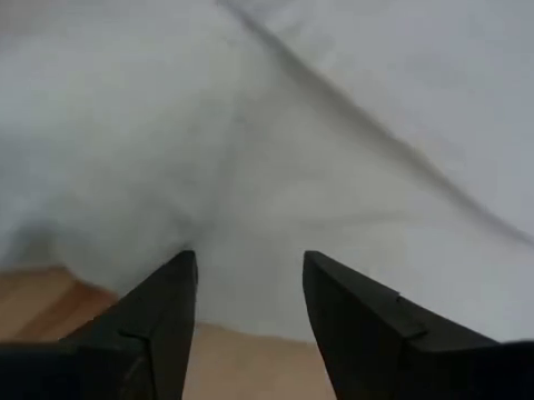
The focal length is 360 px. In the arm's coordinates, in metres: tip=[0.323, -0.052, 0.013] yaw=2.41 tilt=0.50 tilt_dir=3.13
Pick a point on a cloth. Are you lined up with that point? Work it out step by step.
Cloth: at (100, 133)
Spot straight below the gripper: (236, 259)
Offset right in the image ≈ -0.043 m
Offset up in the image ≈ 0.041 m
Image right, in the arm's axes = (cos(yaw), sin(yaw)) = (cos(2.41), sin(2.41)) = (-0.744, 0.668)
Image up, in the arm's axes = (-sin(yaw), cos(yaw)) = (-0.668, -0.744)
Move = offset right × image right + offset up × image up = -0.043 × (-0.744, 0.668) + 0.041 × (-0.668, -0.744) = (0.005, -0.059) m
Target = tip + move = (0.323, -0.052) + (0.005, -0.059) = (0.328, -0.111) m
Distance to move = √(0.005² + (-0.059)²) = 0.059 m
Lined up (within 0.02 m)? 0.059 ≥ 0.02, so no
